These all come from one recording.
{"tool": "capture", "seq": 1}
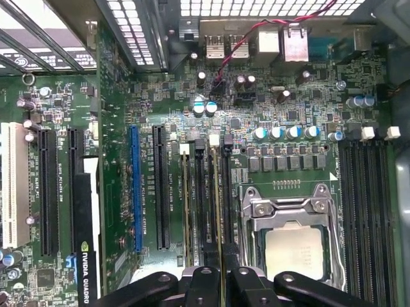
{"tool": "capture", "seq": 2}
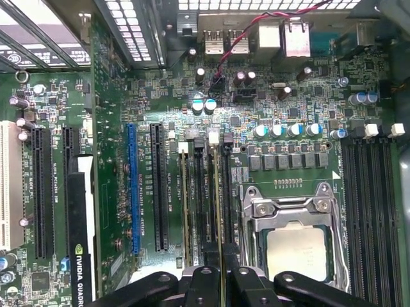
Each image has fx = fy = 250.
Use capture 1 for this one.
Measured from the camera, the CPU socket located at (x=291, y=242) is 18.7 cm away.
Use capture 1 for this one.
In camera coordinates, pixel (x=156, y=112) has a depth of 19.3 cm.
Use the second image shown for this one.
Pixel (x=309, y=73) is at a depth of 18.7 cm.
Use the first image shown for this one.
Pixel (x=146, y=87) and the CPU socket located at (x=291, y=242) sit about 16.0 cm from each other.
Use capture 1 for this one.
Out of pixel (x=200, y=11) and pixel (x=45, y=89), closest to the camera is pixel (x=200, y=11).
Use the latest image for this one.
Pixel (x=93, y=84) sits 11.5 cm from the camera.
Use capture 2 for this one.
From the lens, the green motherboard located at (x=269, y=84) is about 19.4 cm away.
